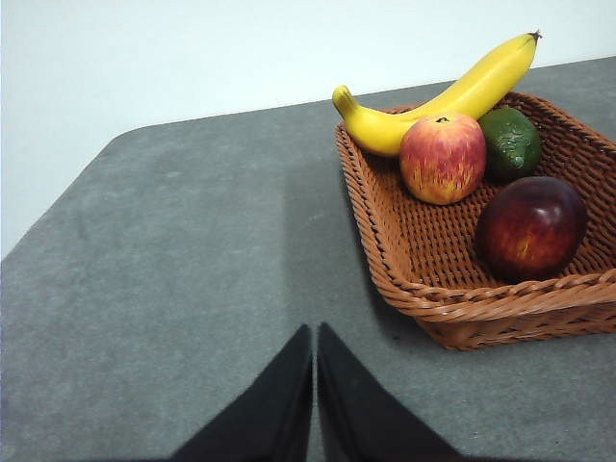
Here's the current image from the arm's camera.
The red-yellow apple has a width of 67 millimeters.
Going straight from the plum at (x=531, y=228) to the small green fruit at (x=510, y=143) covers 132 millimeters.
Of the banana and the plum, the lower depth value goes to the plum.
